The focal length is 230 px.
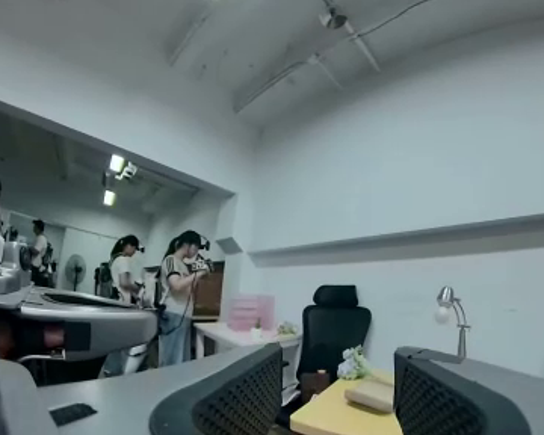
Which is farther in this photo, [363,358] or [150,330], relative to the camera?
[363,358]

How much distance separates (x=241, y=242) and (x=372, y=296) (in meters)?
1.457

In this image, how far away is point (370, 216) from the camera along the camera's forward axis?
1.396 metres

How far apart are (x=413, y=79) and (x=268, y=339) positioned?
7.313 ft

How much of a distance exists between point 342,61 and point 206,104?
150.2cm

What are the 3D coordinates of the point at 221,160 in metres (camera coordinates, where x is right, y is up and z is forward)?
(-0.554, 0.605, 2.517)

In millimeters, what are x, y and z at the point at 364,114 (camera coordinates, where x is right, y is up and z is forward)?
(722, 876, 1697)

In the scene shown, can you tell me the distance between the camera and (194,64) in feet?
7.529

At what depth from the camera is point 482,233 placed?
918 mm

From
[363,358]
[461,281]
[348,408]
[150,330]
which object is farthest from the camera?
[461,281]

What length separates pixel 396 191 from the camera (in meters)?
1.296

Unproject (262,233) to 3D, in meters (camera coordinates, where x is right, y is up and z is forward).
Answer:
(-0.099, -0.155, 2.290)

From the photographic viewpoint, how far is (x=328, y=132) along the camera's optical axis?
196.6cm

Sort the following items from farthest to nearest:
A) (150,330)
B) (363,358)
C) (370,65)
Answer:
(370,65), (363,358), (150,330)

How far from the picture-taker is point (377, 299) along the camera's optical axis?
4.382ft

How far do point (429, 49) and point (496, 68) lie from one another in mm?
629

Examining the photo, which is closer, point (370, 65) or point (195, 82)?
point (370, 65)

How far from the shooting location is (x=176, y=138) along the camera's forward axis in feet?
7.349

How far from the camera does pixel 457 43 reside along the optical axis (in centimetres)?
117.9

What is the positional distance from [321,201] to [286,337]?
3.504ft

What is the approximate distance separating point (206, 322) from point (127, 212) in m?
4.552

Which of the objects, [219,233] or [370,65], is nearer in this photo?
[370,65]

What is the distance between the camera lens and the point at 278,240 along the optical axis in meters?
2.058
